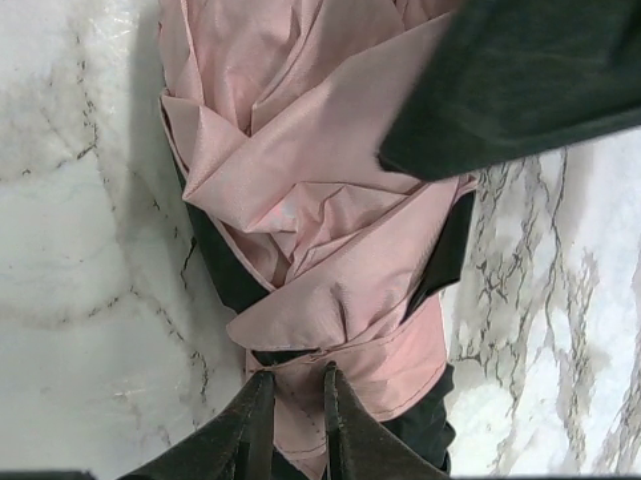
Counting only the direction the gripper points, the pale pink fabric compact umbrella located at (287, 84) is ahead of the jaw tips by 1.2 inches.
